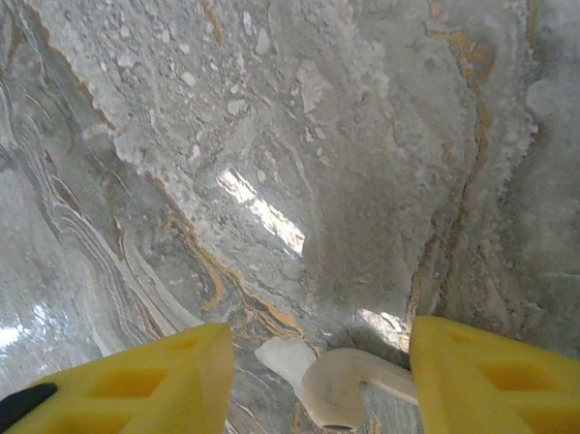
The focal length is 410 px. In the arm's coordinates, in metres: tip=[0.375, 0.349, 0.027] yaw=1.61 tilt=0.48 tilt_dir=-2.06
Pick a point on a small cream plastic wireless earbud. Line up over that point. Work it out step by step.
Small cream plastic wireless earbud: pixel (331, 395)
Where the gripper would land: (338, 318)
Offset right in the image ≈ 0.002 m
Offset up in the image ≈ -0.013 m
Image right, in the arm's axes = (cos(yaw), sin(yaw)) = (cos(1.61), sin(1.61)) = (-0.039, 0.999)
Image up, in the arm's axes = (-sin(yaw), cos(yaw)) = (-0.999, -0.039)
Move = offset right * image right + offset up * image up = 0.002 * (-0.039, 0.999) + (-0.013) * (-0.999, -0.039) = (0.013, 0.003) m
Goal = tip + move = (0.375, 0.349) + (0.013, 0.003) = (0.388, 0.352) m
Distance to move = sqrt(0.013^2 + 0.003^2) = 0.013 m
Lined up before moving (within 0.02 m)? 0.013 < 0.02, so yes
